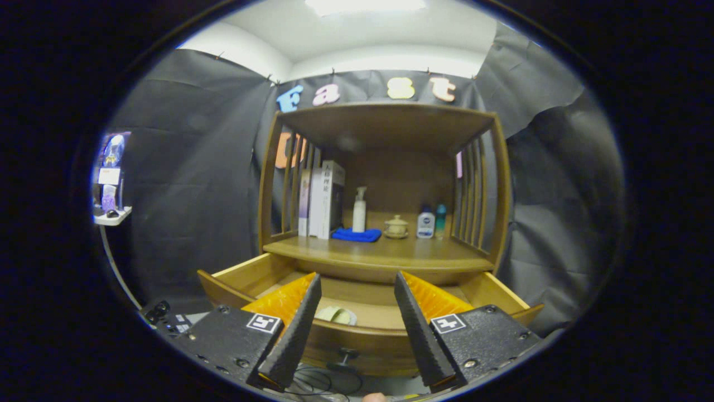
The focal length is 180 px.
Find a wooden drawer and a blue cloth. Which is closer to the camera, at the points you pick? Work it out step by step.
Wooden drawer: at (236, 285), depth ≈ 24.3 cm
Blue cloth: at (343, 233), depth ≈ 54.3 cm
Depths: 24.3 < 54.3
Answer: wooden drawer
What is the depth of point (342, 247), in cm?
45.1
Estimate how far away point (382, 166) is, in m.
0.668
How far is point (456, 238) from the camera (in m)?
0.543
